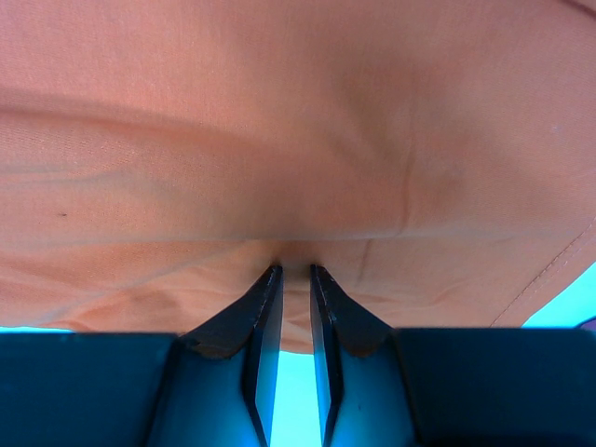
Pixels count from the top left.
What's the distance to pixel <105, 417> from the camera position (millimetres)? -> It's roughly 29mm from the lens.
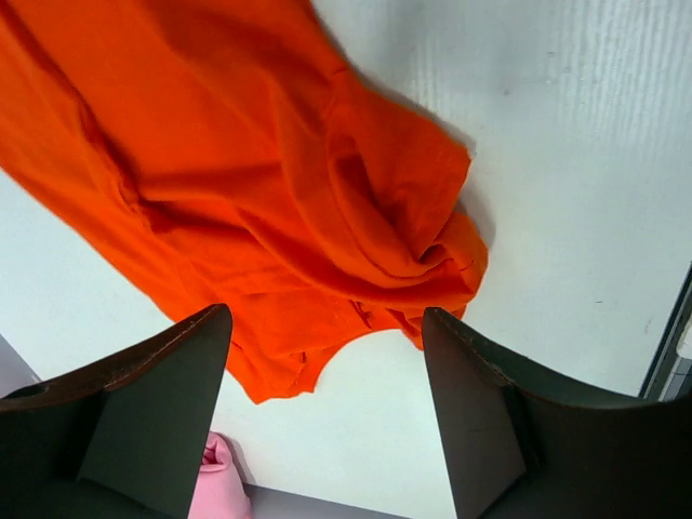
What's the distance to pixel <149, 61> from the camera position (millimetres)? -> It's roughly 250mm from the lens.
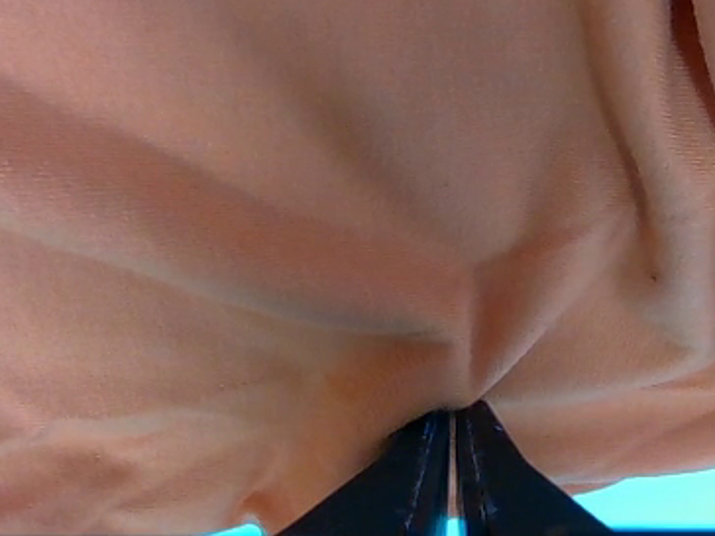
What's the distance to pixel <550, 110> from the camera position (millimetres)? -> It's roughly 112mm from the lens.
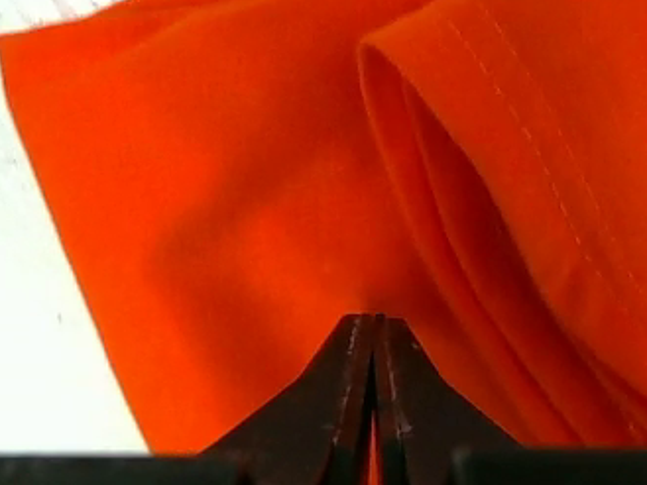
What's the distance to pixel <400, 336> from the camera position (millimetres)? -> It's roughly 117mm from the lens.
